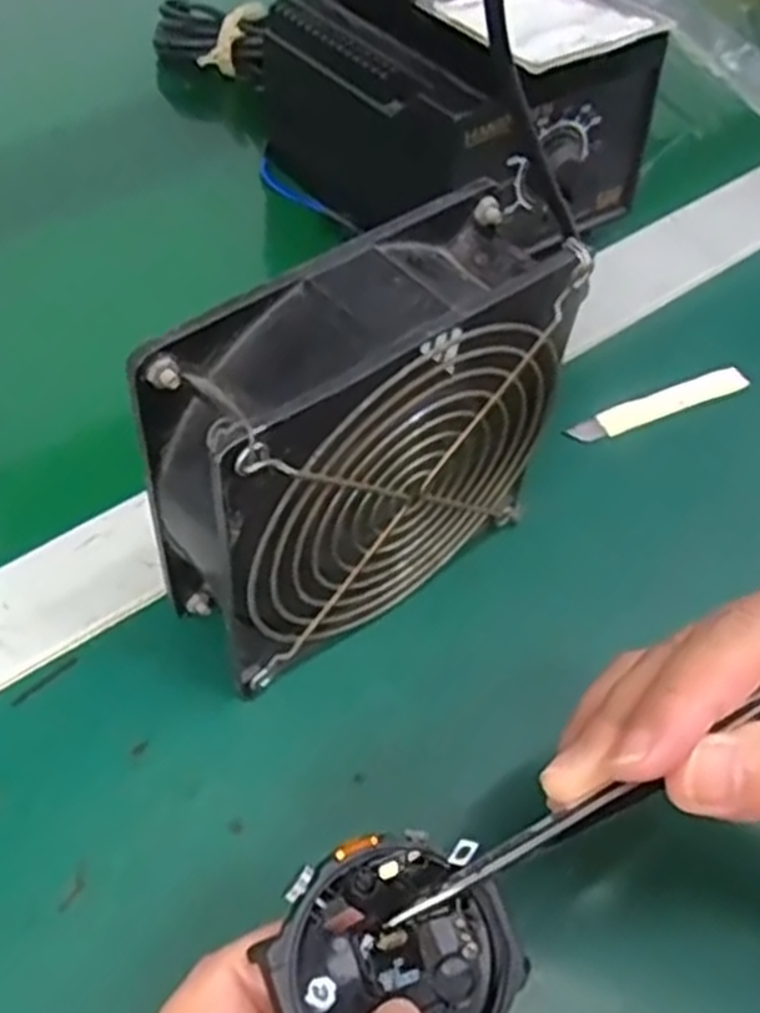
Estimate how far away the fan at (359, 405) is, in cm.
27.3
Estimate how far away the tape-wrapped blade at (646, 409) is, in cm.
37.3
